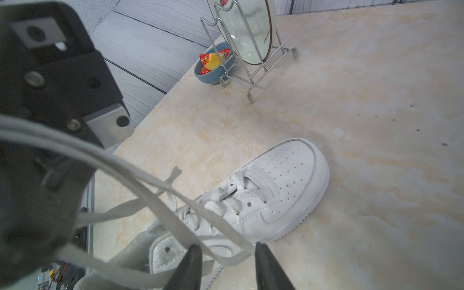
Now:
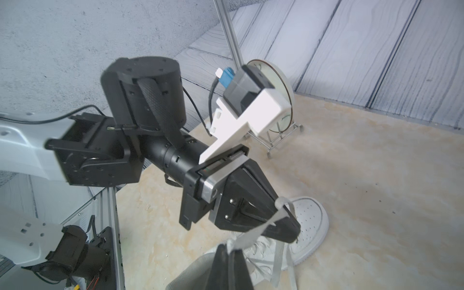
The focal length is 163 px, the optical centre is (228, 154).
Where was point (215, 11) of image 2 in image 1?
out of view
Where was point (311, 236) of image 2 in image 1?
[296, 194]
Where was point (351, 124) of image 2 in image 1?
[370, 29]
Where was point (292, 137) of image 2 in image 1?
[282, 68]
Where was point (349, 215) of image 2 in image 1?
[364, 160]
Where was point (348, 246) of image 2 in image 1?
[360, 205]
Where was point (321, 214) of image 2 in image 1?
[314, 159]
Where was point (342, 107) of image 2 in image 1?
[356, 11]
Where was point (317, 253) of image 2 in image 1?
[311, 219]
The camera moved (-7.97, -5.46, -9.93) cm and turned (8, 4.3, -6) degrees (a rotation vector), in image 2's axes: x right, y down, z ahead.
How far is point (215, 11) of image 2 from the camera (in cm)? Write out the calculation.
Same point in image 1: out of view, so can't triangulate
Depth ≈ 61.1 cm
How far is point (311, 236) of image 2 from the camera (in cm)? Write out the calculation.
Same point in image 1: (296, 194)
Lens distortion: small, but non-square pixels can throw off triangulation
Depth ≈ 25.0 cm
